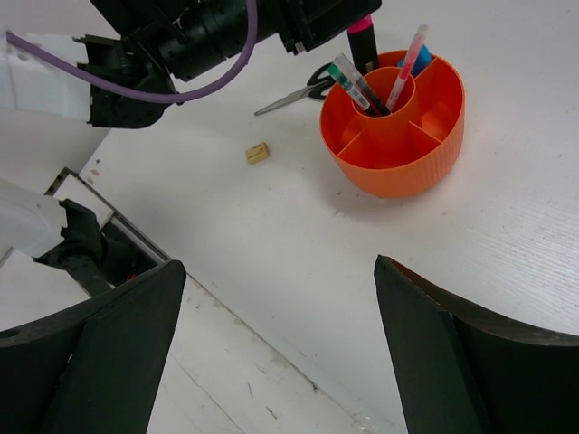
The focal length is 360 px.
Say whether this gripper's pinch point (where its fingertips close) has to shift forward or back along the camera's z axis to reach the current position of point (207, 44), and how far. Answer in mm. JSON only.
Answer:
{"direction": "forward", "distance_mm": 167}

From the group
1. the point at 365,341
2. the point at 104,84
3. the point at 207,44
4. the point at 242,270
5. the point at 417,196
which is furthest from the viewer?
the point at 242,270

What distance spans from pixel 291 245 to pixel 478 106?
285mm

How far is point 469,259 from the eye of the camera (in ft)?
1.227

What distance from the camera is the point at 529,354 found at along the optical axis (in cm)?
5.2

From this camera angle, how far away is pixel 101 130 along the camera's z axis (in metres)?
0.759

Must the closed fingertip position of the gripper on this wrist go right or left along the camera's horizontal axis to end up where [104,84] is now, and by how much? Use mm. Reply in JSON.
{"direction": "left", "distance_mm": 151}

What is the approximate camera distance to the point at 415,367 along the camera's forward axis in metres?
0.101

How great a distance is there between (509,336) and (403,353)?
1.97 inches

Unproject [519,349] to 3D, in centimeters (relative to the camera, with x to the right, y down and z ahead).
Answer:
(3.6, 2.0, 5.5)

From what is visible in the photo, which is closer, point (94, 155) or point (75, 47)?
point (75, 47)

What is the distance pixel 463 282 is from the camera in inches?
14.49

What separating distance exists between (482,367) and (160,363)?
0.101 metres

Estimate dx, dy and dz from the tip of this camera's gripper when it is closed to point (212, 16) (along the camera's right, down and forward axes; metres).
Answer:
(-0.062, -0.193, 0.154)

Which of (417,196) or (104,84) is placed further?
(417,196)

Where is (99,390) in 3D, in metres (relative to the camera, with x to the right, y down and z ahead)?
(-0.046, 0.041, 0.085)

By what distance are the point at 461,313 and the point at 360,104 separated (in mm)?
308

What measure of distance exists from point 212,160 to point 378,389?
410mm

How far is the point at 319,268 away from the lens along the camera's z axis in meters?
0.439

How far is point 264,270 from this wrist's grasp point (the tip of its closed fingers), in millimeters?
326

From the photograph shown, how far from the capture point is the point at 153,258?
55.5cm

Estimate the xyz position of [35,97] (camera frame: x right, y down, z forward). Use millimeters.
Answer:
(-216, -104, 299)

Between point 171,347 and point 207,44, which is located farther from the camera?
point 171,347

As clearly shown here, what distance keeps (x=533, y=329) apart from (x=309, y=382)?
1.181 feet

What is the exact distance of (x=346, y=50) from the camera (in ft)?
1.789

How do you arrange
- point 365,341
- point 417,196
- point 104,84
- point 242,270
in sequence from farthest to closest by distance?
point 242,270
point 417,196
point 365,341
point 104,84

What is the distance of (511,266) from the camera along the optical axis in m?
0.356
